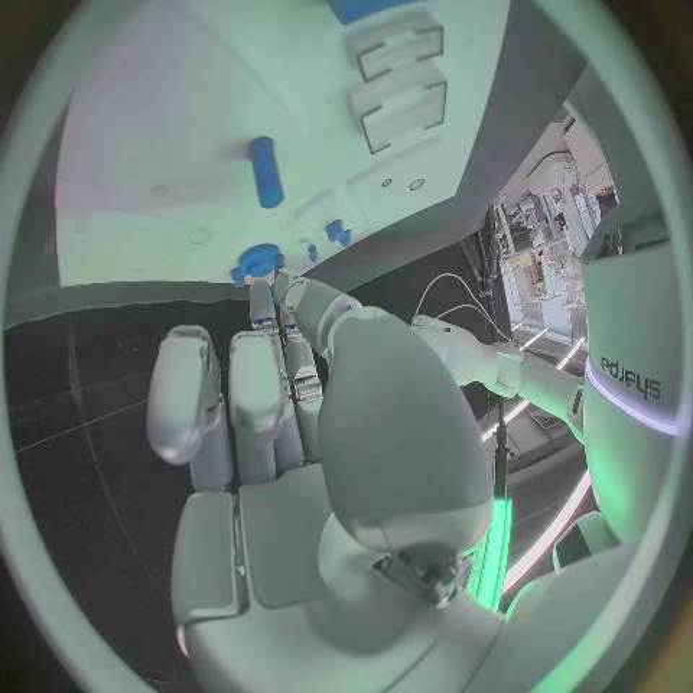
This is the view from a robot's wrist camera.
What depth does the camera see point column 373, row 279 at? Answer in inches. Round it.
Estimated at 29 inches.
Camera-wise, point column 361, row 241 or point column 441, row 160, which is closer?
It's point column 441, row 160.
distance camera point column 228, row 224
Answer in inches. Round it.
Maybe 7 inches.
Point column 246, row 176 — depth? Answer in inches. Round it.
The camera is 5 inches from point column 246, row 176.
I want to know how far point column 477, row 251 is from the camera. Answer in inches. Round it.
Around 25 inches.
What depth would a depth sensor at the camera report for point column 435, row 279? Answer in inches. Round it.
That's 26 inches.
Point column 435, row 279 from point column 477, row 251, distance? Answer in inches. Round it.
Around 9 inches.
